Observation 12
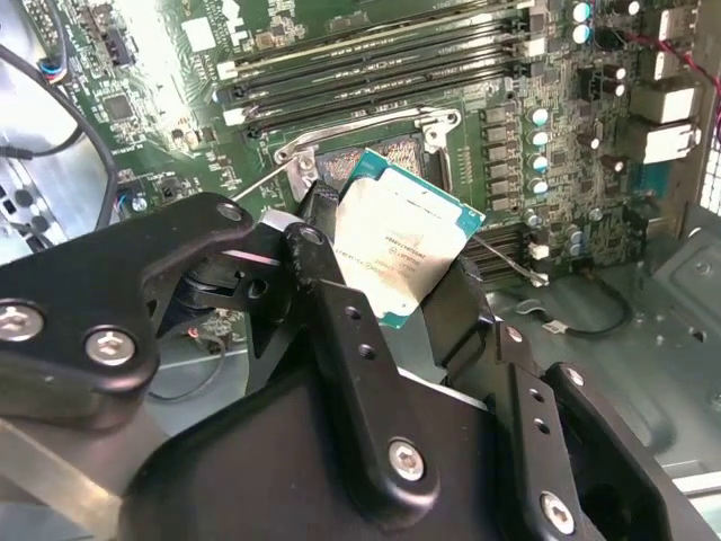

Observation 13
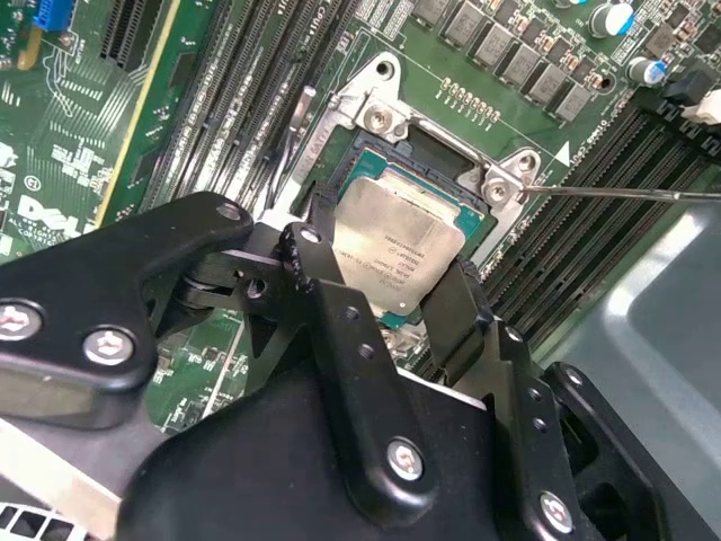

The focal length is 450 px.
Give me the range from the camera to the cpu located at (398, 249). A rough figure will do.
152 mm
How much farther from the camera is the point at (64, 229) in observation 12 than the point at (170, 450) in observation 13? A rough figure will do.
218 mm
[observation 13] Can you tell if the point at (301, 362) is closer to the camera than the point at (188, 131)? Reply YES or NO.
YES
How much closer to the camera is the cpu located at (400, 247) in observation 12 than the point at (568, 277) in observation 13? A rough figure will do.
22 mm
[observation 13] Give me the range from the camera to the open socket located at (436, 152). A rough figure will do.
146 mm
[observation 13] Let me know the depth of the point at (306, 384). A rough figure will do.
77 mm
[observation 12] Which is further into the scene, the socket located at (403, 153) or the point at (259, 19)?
The socket located at (403, 153)
